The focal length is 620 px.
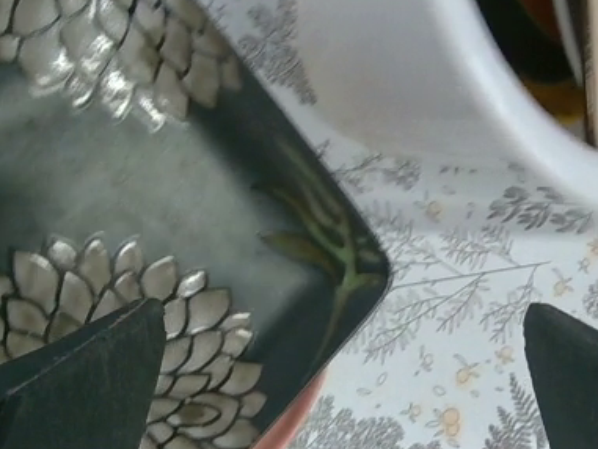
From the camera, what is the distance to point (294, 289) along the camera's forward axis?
0.276m

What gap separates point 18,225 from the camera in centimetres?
23.7

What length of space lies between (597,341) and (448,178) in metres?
0.234

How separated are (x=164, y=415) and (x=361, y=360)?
10.6 centimetres

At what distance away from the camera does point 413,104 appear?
212 mm

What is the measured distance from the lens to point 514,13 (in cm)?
29.1

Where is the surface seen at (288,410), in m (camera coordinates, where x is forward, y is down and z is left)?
(0.284, 0.086, 0.005)

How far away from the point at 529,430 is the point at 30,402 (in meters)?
0.339

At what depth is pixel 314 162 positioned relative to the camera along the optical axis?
0.266 metres

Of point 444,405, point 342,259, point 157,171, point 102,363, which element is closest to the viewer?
point 102,363

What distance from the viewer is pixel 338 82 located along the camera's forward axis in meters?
0.262

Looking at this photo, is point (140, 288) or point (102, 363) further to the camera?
point (140, 288)

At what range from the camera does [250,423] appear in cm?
26.0

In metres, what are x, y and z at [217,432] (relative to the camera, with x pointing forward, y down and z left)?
(0.258, 0.087, 0.034)

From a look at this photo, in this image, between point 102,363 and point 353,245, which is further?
point 353,245

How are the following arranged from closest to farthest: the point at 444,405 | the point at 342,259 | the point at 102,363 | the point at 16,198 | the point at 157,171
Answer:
1. the point at 102,363
2. the point at 16,198
3. the point at 157,171
4. the point at 342,259
5. the point at 444,405

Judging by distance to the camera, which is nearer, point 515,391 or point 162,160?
point 162,160

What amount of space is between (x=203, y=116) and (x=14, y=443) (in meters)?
0.189

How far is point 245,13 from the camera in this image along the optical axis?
0.291 m

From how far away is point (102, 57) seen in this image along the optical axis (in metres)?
0.246

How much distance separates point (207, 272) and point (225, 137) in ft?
0.189

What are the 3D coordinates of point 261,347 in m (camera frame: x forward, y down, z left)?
(0.271, 0.054, 0.016)

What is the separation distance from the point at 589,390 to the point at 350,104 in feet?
0.597
